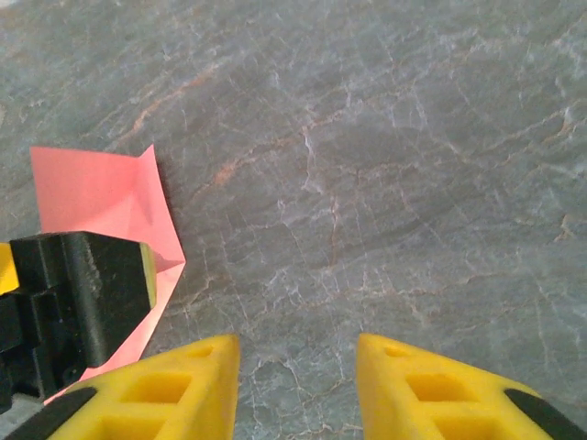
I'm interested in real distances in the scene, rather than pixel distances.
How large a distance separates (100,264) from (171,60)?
0.743 feet

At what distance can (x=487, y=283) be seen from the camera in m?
0.162

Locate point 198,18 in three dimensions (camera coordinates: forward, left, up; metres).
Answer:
(0.322, 0.089, 0.180)

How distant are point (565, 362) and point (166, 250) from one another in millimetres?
220

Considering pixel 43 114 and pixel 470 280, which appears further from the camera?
pixel 43 114

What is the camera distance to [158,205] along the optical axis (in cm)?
25.5

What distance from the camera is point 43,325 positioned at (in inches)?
5.49

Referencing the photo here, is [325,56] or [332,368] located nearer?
[332,368]

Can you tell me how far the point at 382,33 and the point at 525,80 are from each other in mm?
95

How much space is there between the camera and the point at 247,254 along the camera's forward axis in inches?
8.46

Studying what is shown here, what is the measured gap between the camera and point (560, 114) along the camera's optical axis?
0.177 m

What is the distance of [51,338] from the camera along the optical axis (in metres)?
0.143

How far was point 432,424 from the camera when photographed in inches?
2.15

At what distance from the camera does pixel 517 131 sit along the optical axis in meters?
0.182

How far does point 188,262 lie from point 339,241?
0.099m

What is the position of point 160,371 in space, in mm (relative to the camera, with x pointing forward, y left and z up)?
(71, 27, -31)

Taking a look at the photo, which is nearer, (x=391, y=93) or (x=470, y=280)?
(x=470, y=280)

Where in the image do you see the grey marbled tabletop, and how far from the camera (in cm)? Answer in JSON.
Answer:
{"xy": [385, 183], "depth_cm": 19.8}
